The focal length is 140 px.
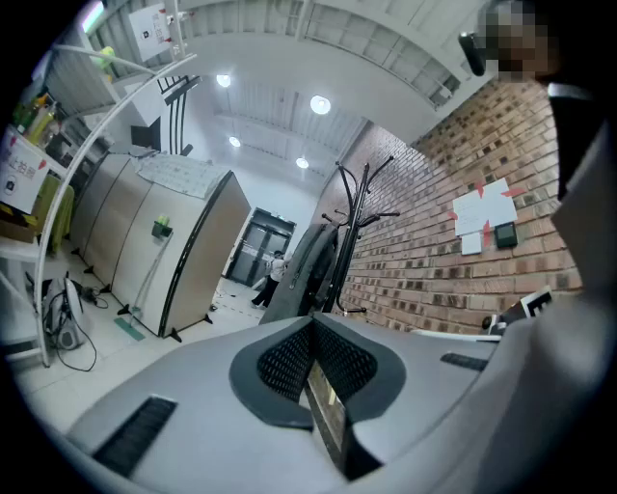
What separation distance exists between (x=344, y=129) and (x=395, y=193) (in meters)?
4.045

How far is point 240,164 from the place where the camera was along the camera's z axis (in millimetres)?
5029

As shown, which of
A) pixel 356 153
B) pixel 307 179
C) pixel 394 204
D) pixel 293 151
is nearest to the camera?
pixel 394 204

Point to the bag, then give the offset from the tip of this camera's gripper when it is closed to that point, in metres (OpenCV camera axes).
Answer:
(307,274), offset (-0.018, 0.026, 0.284)

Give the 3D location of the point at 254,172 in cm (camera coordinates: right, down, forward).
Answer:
(-221.1, -287.0, 512.5)

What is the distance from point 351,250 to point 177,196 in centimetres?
163.2

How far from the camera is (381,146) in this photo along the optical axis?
5.554ft

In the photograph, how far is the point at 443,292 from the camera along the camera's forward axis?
482 millimetres

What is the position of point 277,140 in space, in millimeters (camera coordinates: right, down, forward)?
(-1223, -3845, 4569)

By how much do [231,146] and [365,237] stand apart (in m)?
6.618

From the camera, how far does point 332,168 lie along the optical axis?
5.019 m

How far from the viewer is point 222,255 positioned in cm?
167.4

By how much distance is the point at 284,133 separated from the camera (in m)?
4.198

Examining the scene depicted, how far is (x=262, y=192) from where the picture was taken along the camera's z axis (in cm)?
513.7

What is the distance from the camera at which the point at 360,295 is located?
3.515 feet

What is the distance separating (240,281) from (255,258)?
0.998 meters

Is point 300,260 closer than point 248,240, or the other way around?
point 300,260

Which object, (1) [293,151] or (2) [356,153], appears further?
(1) [293,151]

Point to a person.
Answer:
[272, 274]
